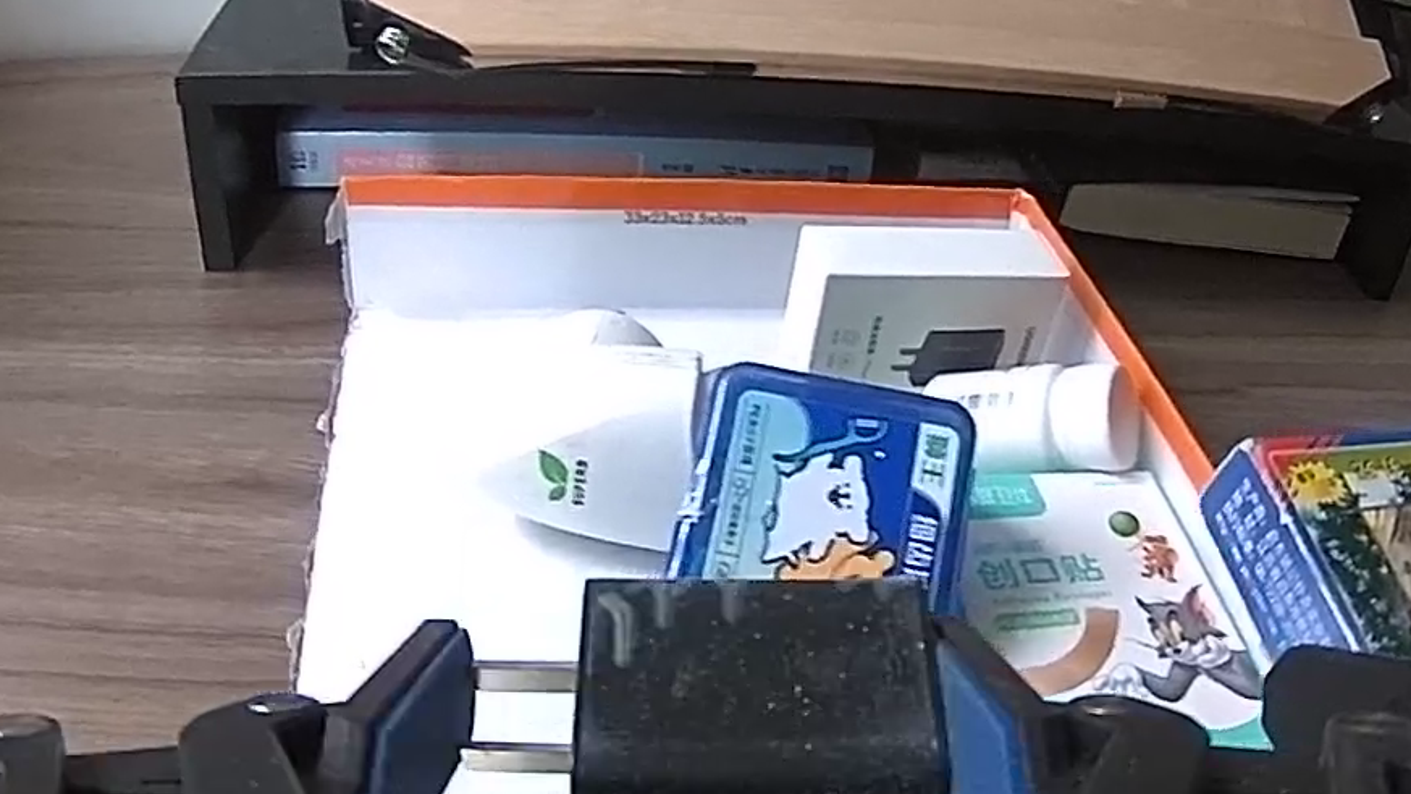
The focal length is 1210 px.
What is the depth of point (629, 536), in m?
0.30
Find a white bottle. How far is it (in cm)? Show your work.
Position in the image: (1043, 409)
Opposite edges: (1028, 366), (1051, 470)
Size in pixels = √((1051 - 1028)² + (470 - 366)²) = 107 px
Physical size ≈ 2.9 cm
Distance = focal length × physical size / size in pixels = 1210 × 2.9 / 107 = 32.8 cm
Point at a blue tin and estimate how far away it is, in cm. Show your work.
Position in the image: (825, 498)
Opposite edges: (690, 467), (967, 505)
Size in pixels = √((967 - 690)² + (505 - 467)²) = 280 px
Physical size ≈ 5.9 cm
Distance = focal length × physical size / size in pixels = 1210 × 5.9 / 280 = 25.5 cm
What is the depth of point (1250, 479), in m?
0.17
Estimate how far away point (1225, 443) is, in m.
0.38
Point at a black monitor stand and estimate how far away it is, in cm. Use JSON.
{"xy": [817, 110], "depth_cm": 39.7}
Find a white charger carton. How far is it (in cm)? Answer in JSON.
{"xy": [930, 329], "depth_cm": 33.9}
